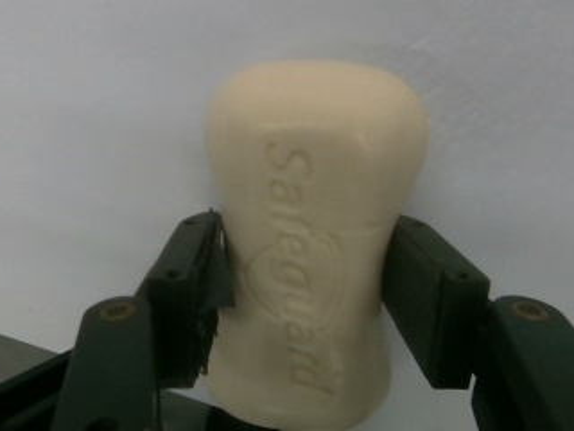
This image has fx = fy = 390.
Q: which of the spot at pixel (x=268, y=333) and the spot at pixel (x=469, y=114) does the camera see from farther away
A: Of the pair the spot at pixel (x=268, y=333) and the spot at pixel (x=469, y=114), the one farther out is the spot at pixel (x=469, y=114).
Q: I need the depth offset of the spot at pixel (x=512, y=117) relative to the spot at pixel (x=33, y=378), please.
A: The camera's distance to the spot at pixel (x=512, y=117) is greater than its distance to the spot at pixel (x=33, y=378) by 2.1 in.
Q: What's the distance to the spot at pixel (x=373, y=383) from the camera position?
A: The photo places the spot at pixel (x=373, y=383) at a depth of 3.7 in.
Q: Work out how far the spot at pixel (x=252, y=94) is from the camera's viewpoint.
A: In this image, the depth of the spot at pixel (x=252, y=94) is roughly 3.2 in.
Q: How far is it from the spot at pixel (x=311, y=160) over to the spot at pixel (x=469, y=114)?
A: distance from the spot at pixel (x=311, y=160) to the spot at pixel (x=469, y=114) is roughly 2.4 in
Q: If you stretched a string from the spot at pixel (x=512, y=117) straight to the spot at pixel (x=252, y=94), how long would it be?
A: The actual distance between the spot at pixel (x=512, y=117) and the spot at pixel (x=252, y=94) is close to 3.1 in.
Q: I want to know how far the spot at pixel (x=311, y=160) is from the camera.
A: Judging by eye, the spot at pixel (x=311, y=160) is 3.1 in from the camera.
